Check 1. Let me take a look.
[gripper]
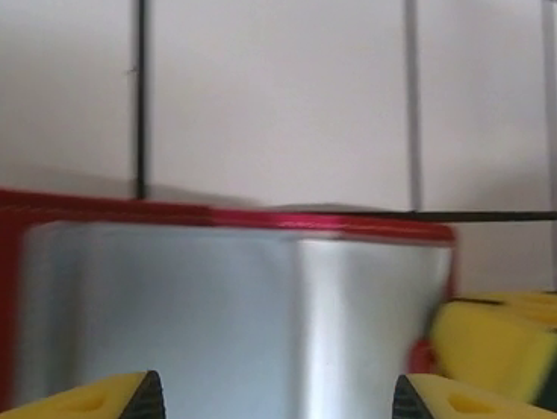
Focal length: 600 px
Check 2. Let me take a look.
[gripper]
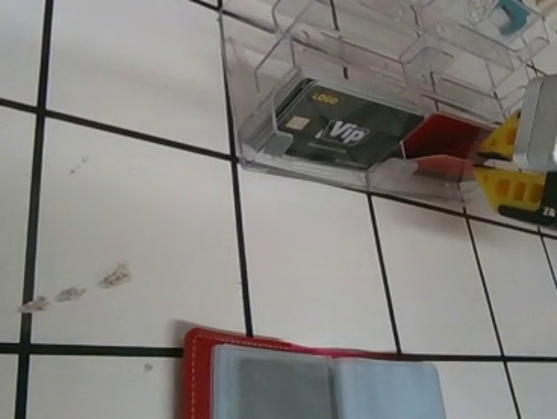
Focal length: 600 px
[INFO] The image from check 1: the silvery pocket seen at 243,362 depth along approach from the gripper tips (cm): 3.6
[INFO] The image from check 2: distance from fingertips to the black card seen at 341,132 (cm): 24.1
